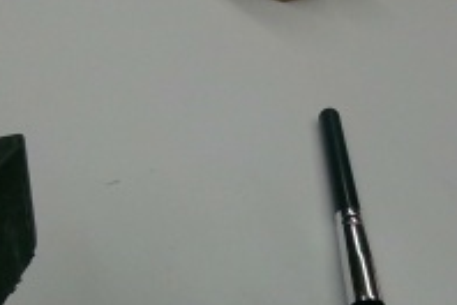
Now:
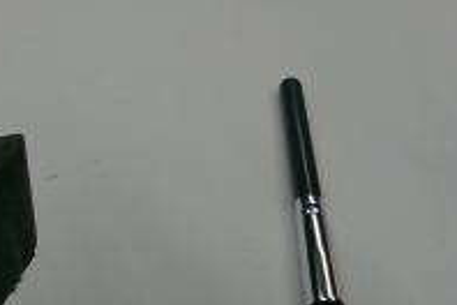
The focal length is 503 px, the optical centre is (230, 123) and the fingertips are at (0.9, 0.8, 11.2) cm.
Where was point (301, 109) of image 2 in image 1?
[339, 136]
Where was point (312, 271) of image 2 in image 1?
[354, 274]
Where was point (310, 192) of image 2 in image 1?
[349, 206]
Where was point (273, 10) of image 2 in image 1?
[311, 53]
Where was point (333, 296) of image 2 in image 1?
[373, 297]
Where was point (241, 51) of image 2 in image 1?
[282, 86]
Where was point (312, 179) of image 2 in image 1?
[351, 194]
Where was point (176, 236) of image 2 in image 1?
[226, 239]
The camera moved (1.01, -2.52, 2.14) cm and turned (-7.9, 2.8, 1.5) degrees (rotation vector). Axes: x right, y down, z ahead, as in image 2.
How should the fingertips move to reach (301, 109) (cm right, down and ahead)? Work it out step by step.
In image 1: (339, 136)
Lens distortion: small
Without the rotation = (339, 136) rotated by (7.9, -2.8, -1.5) degrees = (313, 64)
Shift in y = 64 − 109 = -45 px
Pixels from centre = 64 − 123 = -59 px
Depth = (focal length × move down − pixels from centre × move ahead) ÷ shift = (503 × (-2.52) − (-59) × 2.14) ÷ (-45) = (-1267.56 − (-126.26)) ÷ (-45) = -1141.3 ÷ (-45) = 25.4 cm
Right of the camera = (x − centre x) × depth ÷ focal length = (301 − 230) × 25.4 ÷ 503 = 3.6 cm
Down from the camera = (y − centre y) × depth ÷ focal length = (109 − 123) × 25.4 ÷ 503 = -0.7 cm
From the fingertips = (right, down, depth) − fingertips = (3.6, -0.7, 25.4) − (0.9, 0.8, 11.2) = (2.7, -1.5, 14.2) cm
If I closed now, would that point be between the fingertips? no
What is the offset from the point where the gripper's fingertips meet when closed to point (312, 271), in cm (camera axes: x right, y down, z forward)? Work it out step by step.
In image 1: (354, 274)
Lens distortion: small
Without the rotation = (354, 274) rotated by (7.9, -2.8, -1.5) degrees = (328, 197)
Shift in y = 197 − 271 = -74 px
Pixels from centre = 197 − 123 = 74 px
Depth = (focal length × move down − pixels from centre × move ahead) ÷ shift = (503 × (-2.52) − 74 × 2.14) ÷ (-74) = (-1267.56 − 158.36) ÷ (-74) = -1425.92 ÷ (-74) = 19.3 cm
Right of the camera = (x − centre x) × depth ÷ focal length = (312 − 230) × 19.3 ÷ 503 = 3.1 cm
Down from the camera = (y − centre y) × depth ÷ focal length = (271 − 123) × 19.3 ÷ 503 = 5.7 cm
From the fingertips = (right, down, depth) − fingertips = (3.1, 5.7, 19.3) − (0.9, 0.8, 11.2) = (2.2, 4.9, 8.1) cm
If I closed now, would that point be between the fingertips? no
